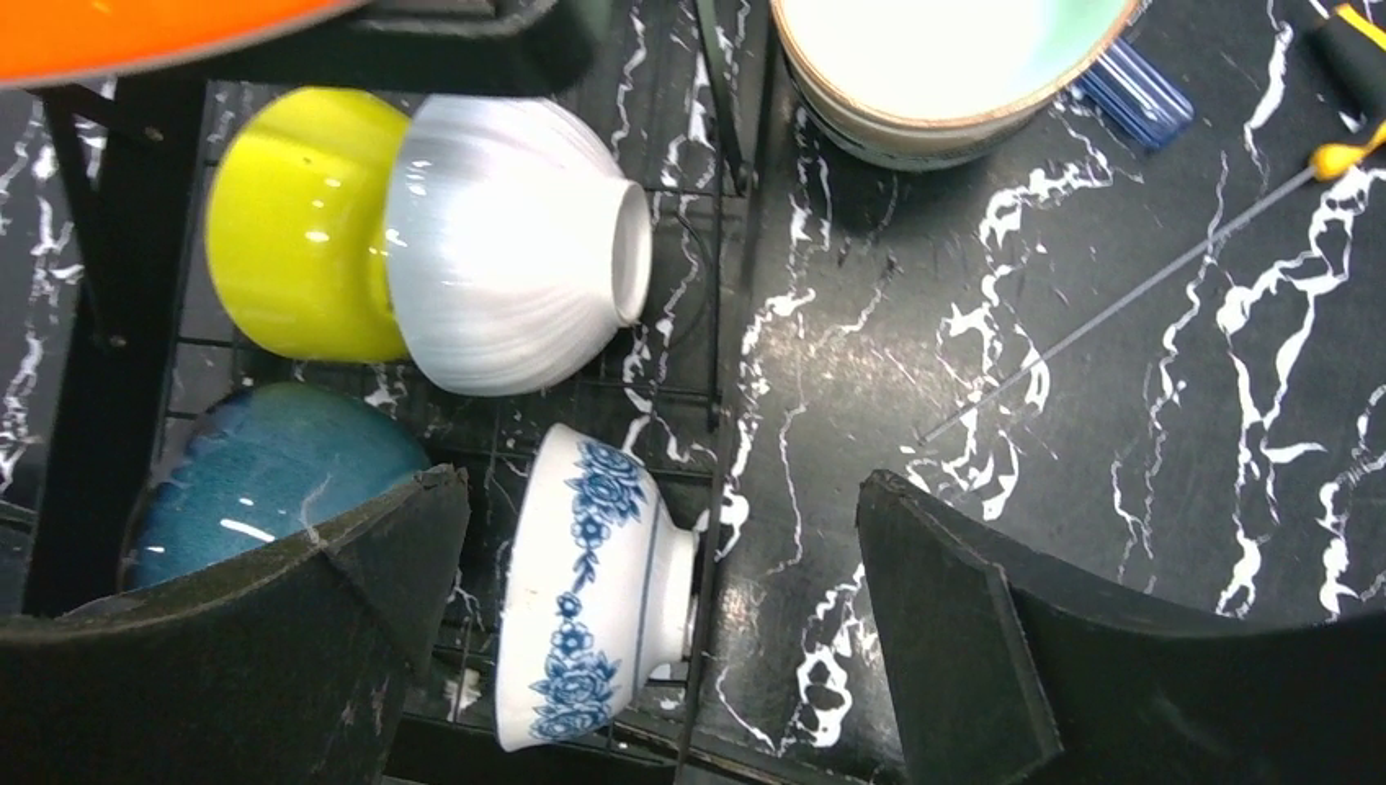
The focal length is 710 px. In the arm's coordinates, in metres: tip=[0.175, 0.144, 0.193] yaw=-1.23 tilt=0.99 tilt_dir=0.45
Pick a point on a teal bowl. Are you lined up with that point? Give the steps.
Teal bowl: pixel (296, 453)
Where the gripper would land if lowered straight down: (737, 479)
Offset right in the picture ≈ -0.141 m
Offset up in the picture ≈ 0.011 m
Picture right, in the arm's axes = (cos(yaw), sin(yaw)) = (cos(-1.23), sin(-1.23)) = (0.334, -0.942)
Picture up, in the arm's axes = (-sin(yaw), cos(yaw)) = (0.942, 0.334)
Move = offset right * picture right + offset up * picture up = -0.141 * (0.334, -0.942) + 0.011 * (0.942, 0.334) = (-0.037, 0.136) m
Target = tip + move = (0.175, 0.144) + (-0.037, 0.136) = (0.138, 0.280) m
Length of the move = sqrt((-0.037)^2 + 0.136^2) = 0.141 m
Lined up (within 0.02 m)? 0.141 >= 0.02, so no
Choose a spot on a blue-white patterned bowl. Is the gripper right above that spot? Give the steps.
Blue-white patterned bowl: pixel (599, 589)
Where the gripper would land if lowered straight down: (737, 479)
Offset right in the picture ≈ -0.034 m
Offset up in the picture ≈ -0.033 m
Picture right, in the arm's axes = (cos(yaw), sin(yaw)) = (cos(-1.23), sin(-1.23)) = (0.334, -0.942)
Picture up, in the arm's axes = (-sin(yaw), cos(yaw)) = (0.942, 0.334)
Move = offset right * picture right + offset up * picture up = -0.034 * (0.334, -0.942) + (-0.033) * (0.942, 0.334) = (-0.042, 0.021) m
Target = tip + move = (0.175, 0.144) + (-0.042, 0.021) = (0.133, 0.165) m
Length of the move = sqrt((-0.042)^2 + 0.021^2) = 0.047 m
Lined up (within 0.02 m)? 0.047 >= 0.02, so no
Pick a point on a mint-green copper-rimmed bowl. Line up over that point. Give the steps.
Mint-green copper-rimmed bowl: pixel (925, 74)
Where the gripper would land if lowered straight down: (737, 479)
Offset right in the picture ≈ 0.074 m
Offset up in the picture ≈ 0.133 m
Picture right, in the arm's axes = (cos(yaw), sin(yaw)) = (cos(-1.23), sin(-1.23)) = (0.334, -0.942)
Picture up, in the arm's axes = (-sin(yaw), cos(yaw)) = (0.942, 0.334)
Move = offset right * picture right + offset up * picture up = 0.074 * (0.334, -0.942) + 0.133 * (0.942, 0.334) = (0.150, -0.025) m
Target = tip + move = (0.175, 0.144) + (0.150, -0.025) = (0.325, 0.119) m
Length of the move = sqrt(0.150^2 + (-0.025)^2) = 0.152 m
Already lined up (within 0.02 m)? 0.152 >= 0.02, so no
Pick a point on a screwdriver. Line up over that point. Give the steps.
Screwdriver: pixel (1349, 40)
Where the gripper would land if lowered straight down: (737, 479)
Offset right in the picture ≈ 0.263 m
Offset up in the picture ≈ 0.182 m
Picture right, in the arm's axes = (cos(yaw), sin(yaw)) = (cos(-1.23), sin(-1.23)) = (0.334, -0.942)
Picture up, in the arm's axes = (-sin(yaw), cos(yaw)) = (0.942, 0.334)
Move = offset right * picture right + offset up * picture up = 0.263 * (0.334, -0.942) + 0.182 * (0.942, 0.334) = (0.259, -0.187) m
Target = tip + move = (0.175, 0.144) + (0.259, -0.187) = (0.434, -0.043) m
Length of the move = sqrt(0.259^2 + (-0.187)^2) = 0.319 m
Already lined up (within 0.02 m)? 0.319 >= 0.02, so no
